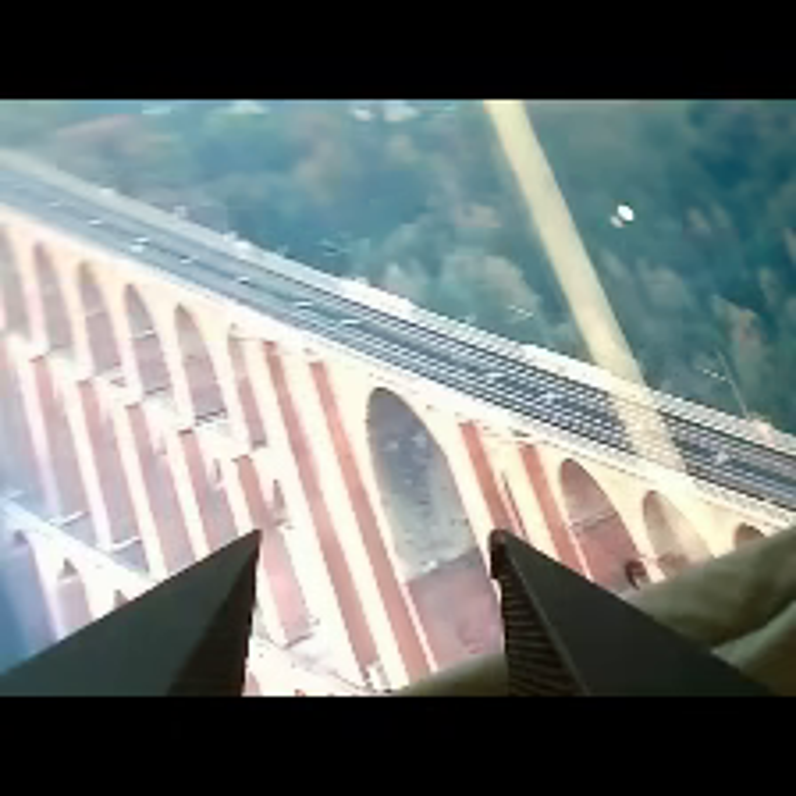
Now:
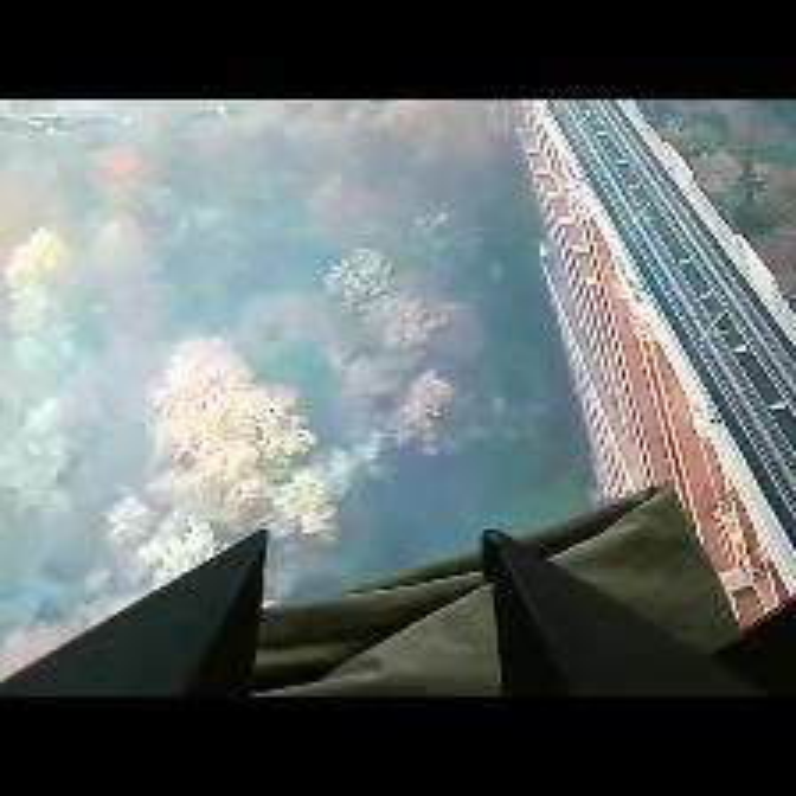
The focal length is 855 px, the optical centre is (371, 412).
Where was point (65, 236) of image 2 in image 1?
out of view
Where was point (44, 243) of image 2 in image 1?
out of view
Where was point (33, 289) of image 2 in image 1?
out of view
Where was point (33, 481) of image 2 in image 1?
out of view
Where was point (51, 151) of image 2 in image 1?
out of view
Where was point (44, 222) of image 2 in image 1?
out of view
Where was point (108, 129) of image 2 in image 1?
out of view
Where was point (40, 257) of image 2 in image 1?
out of view
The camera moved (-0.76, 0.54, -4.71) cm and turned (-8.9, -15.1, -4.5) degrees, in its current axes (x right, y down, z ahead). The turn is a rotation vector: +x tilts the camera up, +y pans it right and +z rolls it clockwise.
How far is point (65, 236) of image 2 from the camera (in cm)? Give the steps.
Same point in image 1: out of view, so can't triangulate
Estimated depth ~ 46.7 cm
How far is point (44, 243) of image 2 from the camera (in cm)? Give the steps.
Same point in image 1: out of view, so can't triangulate
Estimated depth ~ 46.5 cm
